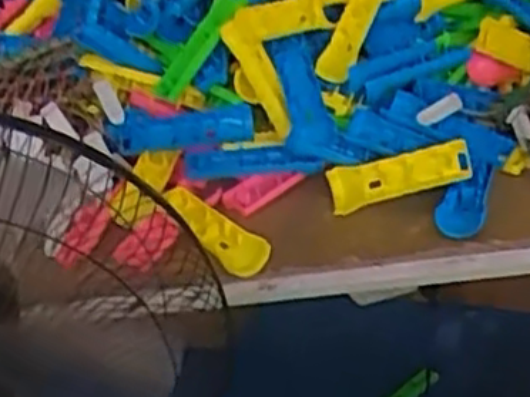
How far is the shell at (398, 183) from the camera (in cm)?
103.6
